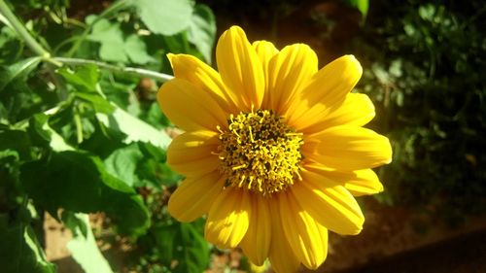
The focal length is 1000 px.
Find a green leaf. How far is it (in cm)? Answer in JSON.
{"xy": [84, 189], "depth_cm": 38.4}
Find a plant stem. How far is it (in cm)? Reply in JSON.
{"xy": [117, 68], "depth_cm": 40.0}
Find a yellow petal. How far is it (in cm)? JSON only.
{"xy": [348, 149], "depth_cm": 33.7}
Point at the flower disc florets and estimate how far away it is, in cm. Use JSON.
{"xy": [260, 152], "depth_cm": 35.6}
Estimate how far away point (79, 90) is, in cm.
39.5
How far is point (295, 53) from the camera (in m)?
0.335
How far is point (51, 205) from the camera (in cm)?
38.4
